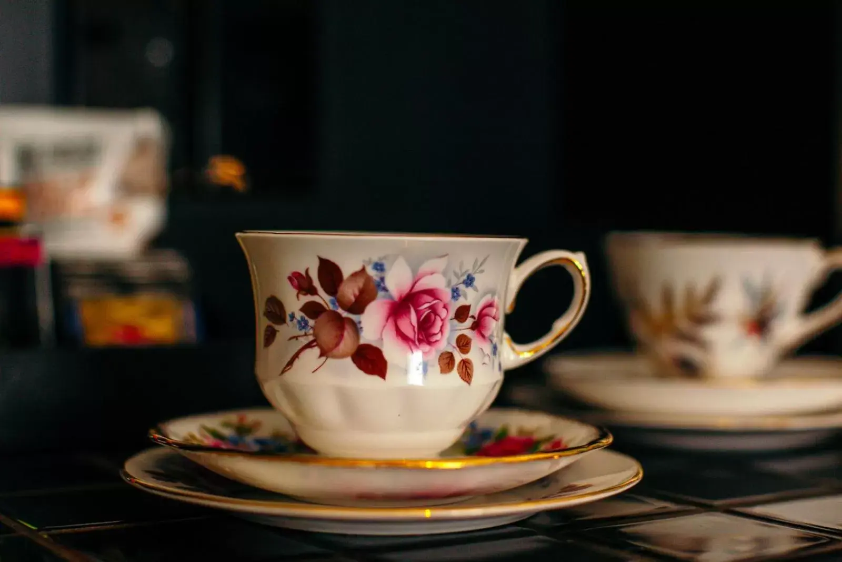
Of the blurred plastic container and the stacked saucer at (384, 489), nearest the camera position is the stacked saucer.
End to end, the white saucer at (383, 519) spans about 14 cm.
The bigger of the two, the stacked saucer at (384, 489) or the white porcelain teacup at (391, 333), is the stacked saucer.
